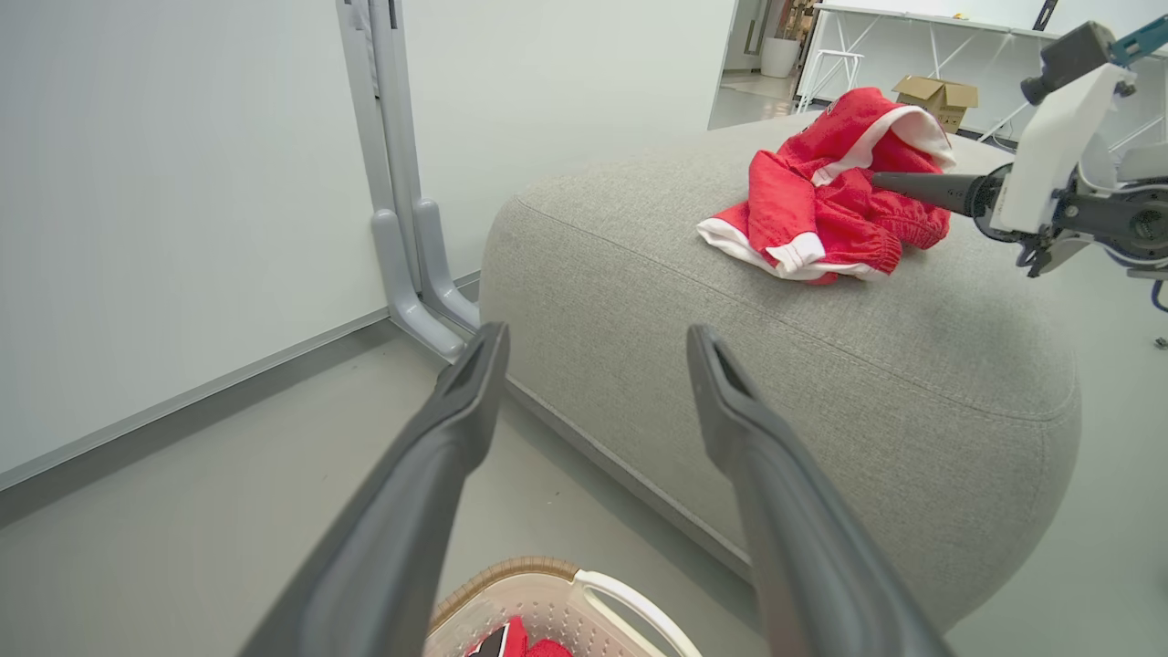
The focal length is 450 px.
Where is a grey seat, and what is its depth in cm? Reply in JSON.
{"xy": [910, 366], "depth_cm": 29.3}
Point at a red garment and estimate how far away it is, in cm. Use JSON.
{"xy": [805, 179], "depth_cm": 40.0}
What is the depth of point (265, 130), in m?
0.489
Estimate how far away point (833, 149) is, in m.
0.388
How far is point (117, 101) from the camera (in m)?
0.384
